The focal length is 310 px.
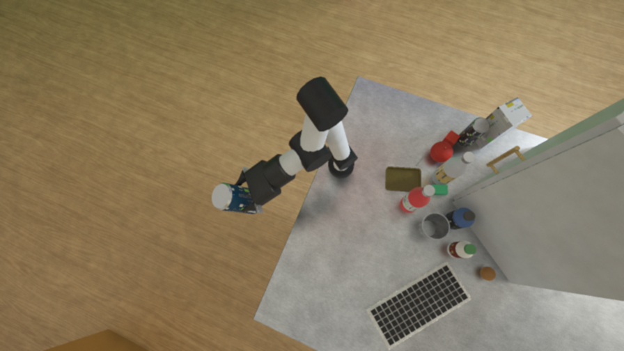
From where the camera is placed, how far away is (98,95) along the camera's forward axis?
7.155 ft

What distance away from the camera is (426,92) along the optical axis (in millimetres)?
2016

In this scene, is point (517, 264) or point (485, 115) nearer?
point (517, 264)

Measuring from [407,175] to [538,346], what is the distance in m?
0.63

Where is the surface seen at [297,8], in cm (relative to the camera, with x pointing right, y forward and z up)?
(-10.4, 224.9, 121.2)

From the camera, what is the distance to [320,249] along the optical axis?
40.79 inches

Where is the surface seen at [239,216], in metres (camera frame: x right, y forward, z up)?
(-0.442, 1.896, -0.250)

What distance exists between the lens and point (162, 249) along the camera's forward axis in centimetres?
187.8

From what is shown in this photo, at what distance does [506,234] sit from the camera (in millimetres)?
844

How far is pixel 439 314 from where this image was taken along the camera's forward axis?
3.109 feet

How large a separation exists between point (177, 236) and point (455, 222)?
1.59m

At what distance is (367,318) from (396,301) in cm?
10.6

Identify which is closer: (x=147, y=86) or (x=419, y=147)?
(x=419, y=147)

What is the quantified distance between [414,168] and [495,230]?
1.016ft

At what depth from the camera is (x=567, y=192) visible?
1.893ft

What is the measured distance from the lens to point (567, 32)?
2055 mm
